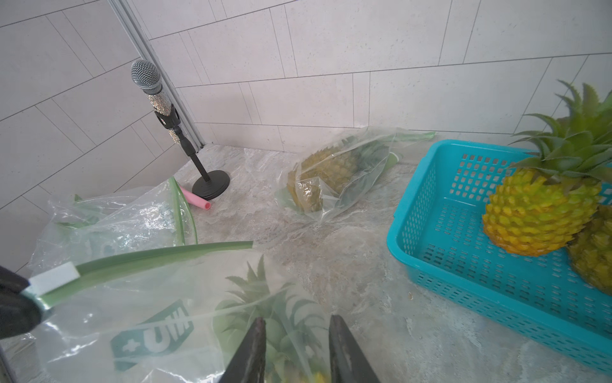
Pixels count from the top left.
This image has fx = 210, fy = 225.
* **depth to the teal basket located at (420, 199):** 35 centimeters
* **closer: the spot at pixel (223, 365) or the microphone located at (147, 77):** The spot at pixel (223, 365)
* **estimated 3D distance, the teal basket located at (420, 199) to the spot at pixel (223, 365):** 35 centimeters
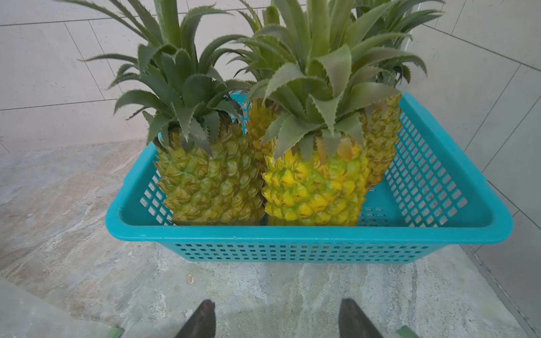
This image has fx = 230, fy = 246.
* **depth to the spot at pixel (178, 54):** 16 centimeters
* **closer: the spot at pixel (400, 141) or the teal basket located at (306, 235):** The teal basket located at (306, 235)
* **estimated 3D distance, the teal basket located at (306, 235) to the spot at pixel (87, 134):** 51 centimeters
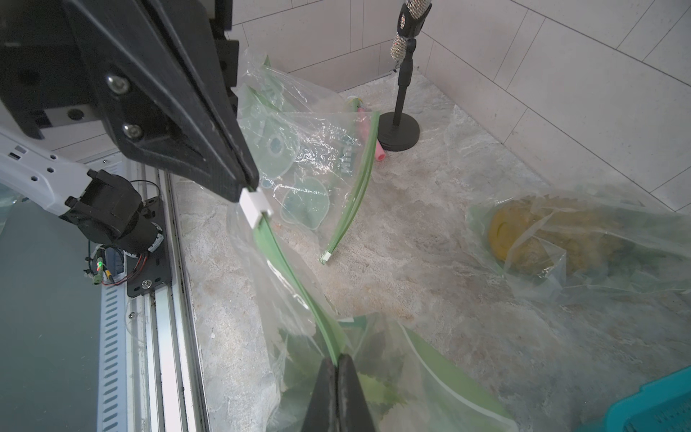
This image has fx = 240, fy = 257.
* **depth to the slider located at (256, 205):** 11 centimeters
* **closer: the spot at pixel (502, 345) or the spot at pixel (152, 59):** The spot at pixel (152, 59)
* **estimated 3D distance, the spot at pixel (502, 345) to the slider located at (256, 205):** 42 centimeters
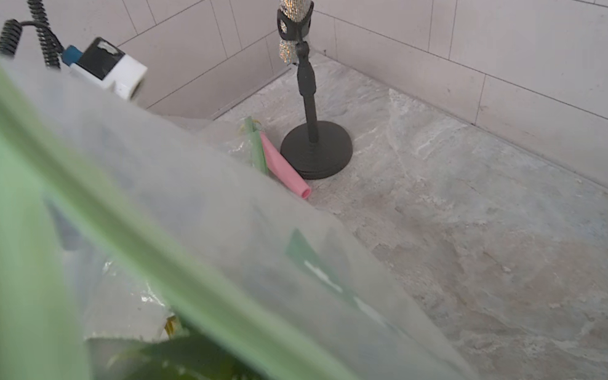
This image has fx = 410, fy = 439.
* **depth to the spot at pixel (502, 246):** 53 centimeters
* **closer: the pink tube located at (286, 169) or the spot at pixel (520, 339):** The spot at pixel (520, 339)
* **estimated 3D distance, the pink tube located at (286, 169) to the spot at pixel (424, 118):** 24 centimeters
